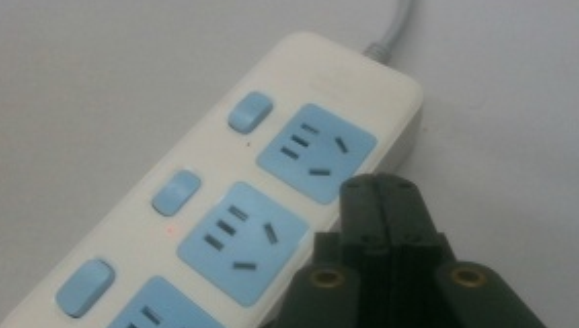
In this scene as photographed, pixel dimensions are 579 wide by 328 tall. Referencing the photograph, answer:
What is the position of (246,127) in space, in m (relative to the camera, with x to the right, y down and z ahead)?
(-0.016, -0.014, 0.165)

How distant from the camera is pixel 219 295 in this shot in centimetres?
13.6

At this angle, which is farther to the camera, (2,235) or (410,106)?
(2,235)

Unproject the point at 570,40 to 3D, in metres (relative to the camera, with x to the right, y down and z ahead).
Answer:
(0.143, -0.063, 0.203)

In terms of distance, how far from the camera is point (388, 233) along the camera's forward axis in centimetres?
7.9

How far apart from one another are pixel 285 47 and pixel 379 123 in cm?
5.8

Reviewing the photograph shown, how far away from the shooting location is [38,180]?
20.8 centimetres

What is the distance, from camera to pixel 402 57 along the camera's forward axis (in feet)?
0.69

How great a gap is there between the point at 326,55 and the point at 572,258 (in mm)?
129

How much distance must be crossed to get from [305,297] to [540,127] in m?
0.17

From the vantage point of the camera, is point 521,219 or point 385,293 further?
point 521,219

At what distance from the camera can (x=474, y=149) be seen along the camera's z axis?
18.1 cm

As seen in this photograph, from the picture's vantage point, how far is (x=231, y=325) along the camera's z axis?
130mm

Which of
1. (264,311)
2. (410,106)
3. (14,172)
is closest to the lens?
(264,311)

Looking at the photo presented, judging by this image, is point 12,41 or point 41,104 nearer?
point 41,104

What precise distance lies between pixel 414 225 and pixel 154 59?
0.19 metres

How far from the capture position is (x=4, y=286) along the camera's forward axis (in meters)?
0.18

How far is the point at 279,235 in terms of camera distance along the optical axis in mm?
143

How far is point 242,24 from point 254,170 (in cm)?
11.5

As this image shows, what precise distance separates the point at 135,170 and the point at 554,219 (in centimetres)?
18.3

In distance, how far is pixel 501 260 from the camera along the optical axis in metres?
0.16

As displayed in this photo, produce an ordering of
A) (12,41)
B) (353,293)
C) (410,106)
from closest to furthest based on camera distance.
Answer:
(353,293) < (410,106) < (12,41)

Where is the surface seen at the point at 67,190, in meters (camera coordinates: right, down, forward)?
(-0.099, 0.012, 0.203)
